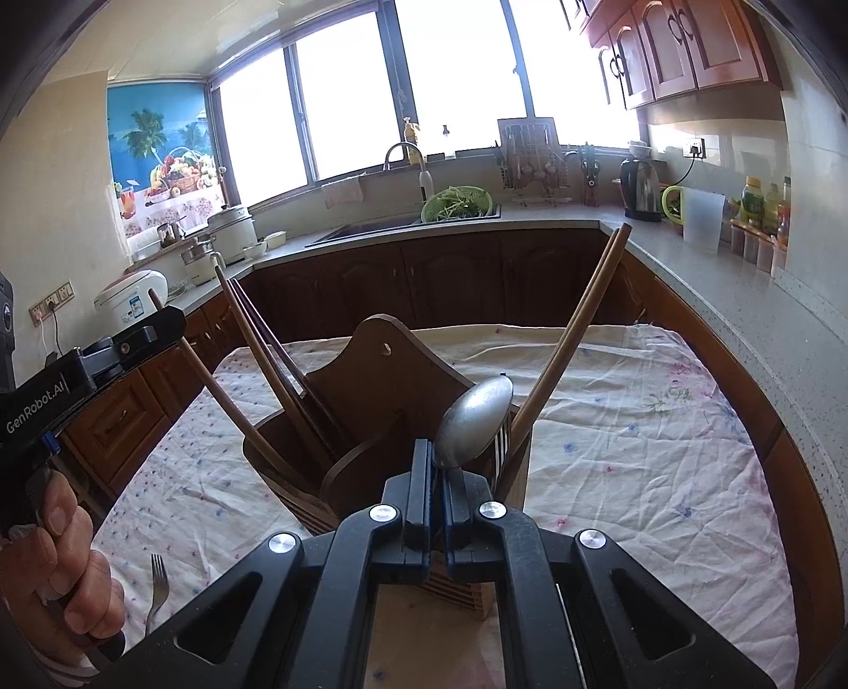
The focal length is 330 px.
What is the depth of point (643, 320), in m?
0.66
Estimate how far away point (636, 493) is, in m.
0.23
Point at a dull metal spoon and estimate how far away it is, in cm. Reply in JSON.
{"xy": [474, 424], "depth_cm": 9.9}
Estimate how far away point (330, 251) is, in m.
1.18
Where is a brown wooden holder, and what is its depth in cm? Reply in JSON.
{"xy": [382, 382], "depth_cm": 16.9}
